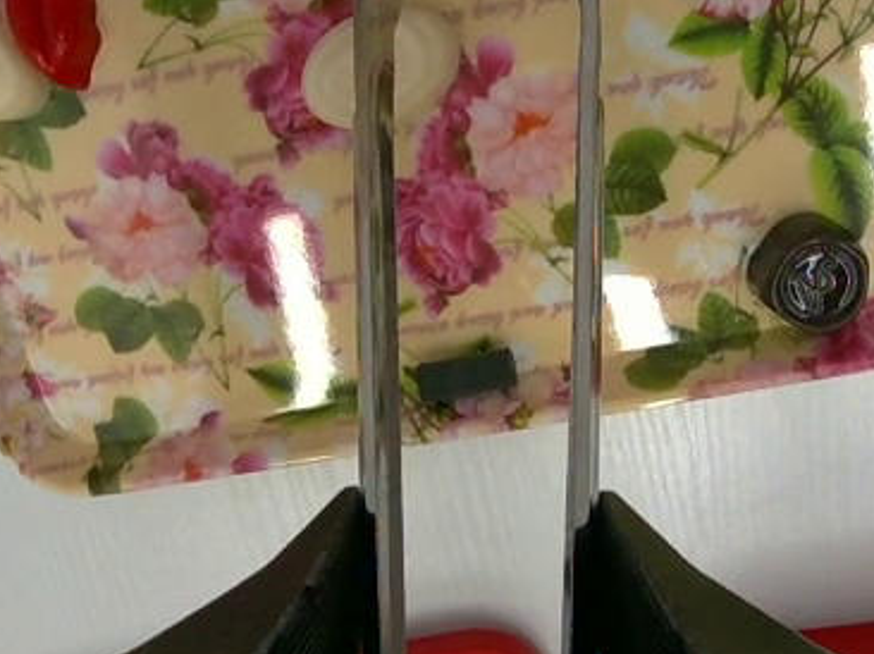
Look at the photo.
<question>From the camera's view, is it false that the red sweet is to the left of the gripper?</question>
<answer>no</answer>
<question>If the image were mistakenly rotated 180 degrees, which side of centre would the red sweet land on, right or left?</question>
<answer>right</answer>
